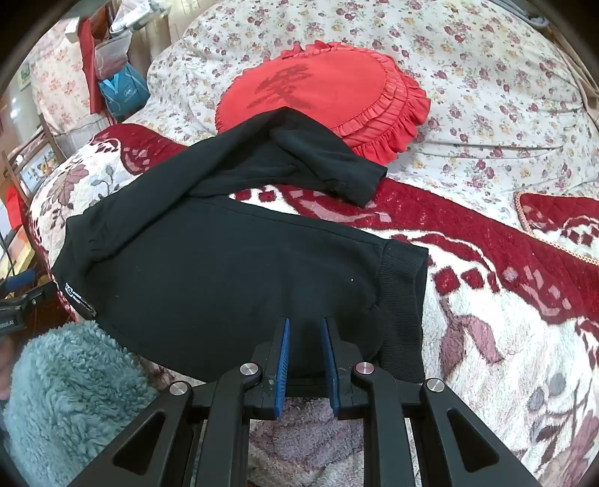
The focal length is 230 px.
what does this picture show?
a black garment lies on a red and white floral blanket, with a dark gripper in front of it and a red ruffled cushion behind.
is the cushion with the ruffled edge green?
no, it's red
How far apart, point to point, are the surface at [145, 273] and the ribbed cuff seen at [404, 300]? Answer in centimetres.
about 24.9 cm
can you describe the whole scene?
a black piece of clothing is spread out with one part folded over on a thick red and cream floral blanket. behind it are a round red cushion with a ruffled edge and a pale fabric with small flowers, while a fluffy teal item sits at the lower left. a black gripper with blue strips on its fingers reaches in from the bottom.
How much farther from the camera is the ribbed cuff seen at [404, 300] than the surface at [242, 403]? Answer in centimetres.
about 9.6 cm
